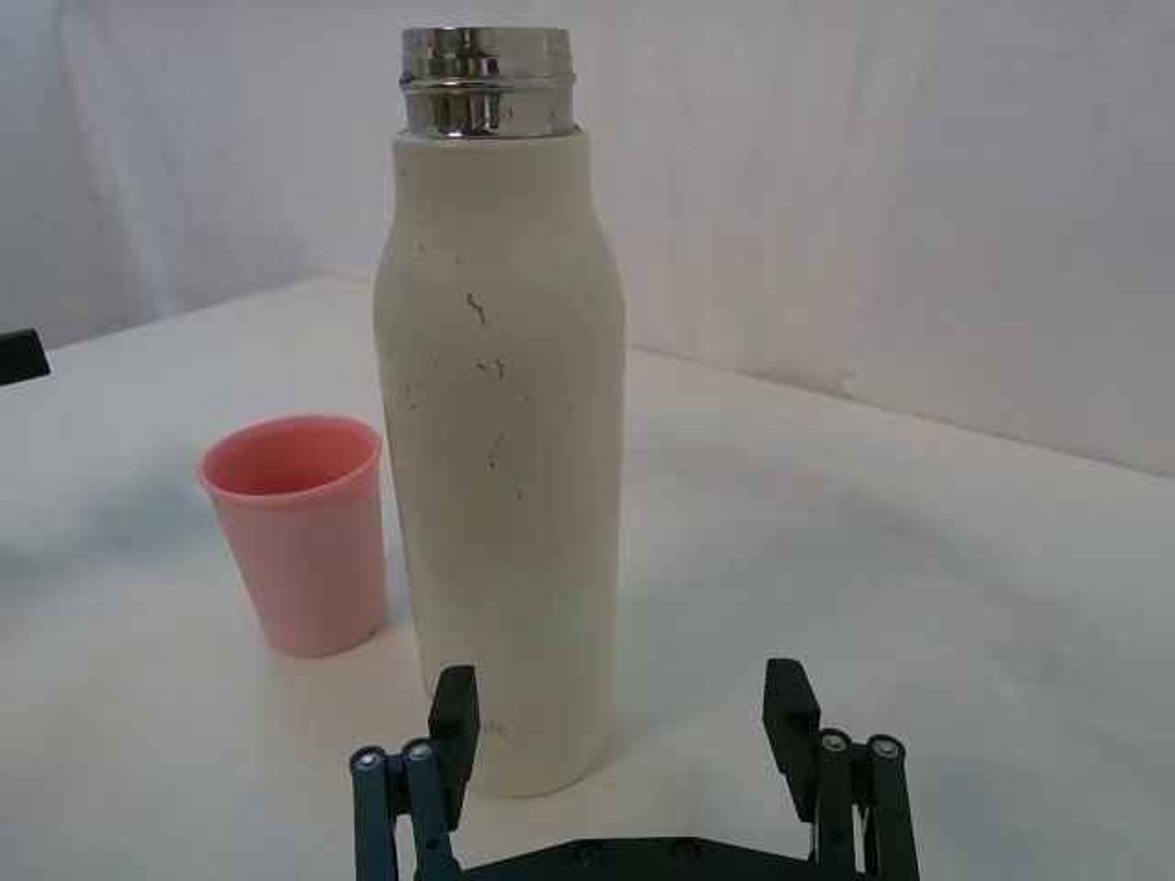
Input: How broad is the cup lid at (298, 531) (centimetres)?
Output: about 5.6 cm
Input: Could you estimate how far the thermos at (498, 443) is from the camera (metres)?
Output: about 0.181 m
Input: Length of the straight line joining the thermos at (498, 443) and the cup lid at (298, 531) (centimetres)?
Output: about 12.0 cm
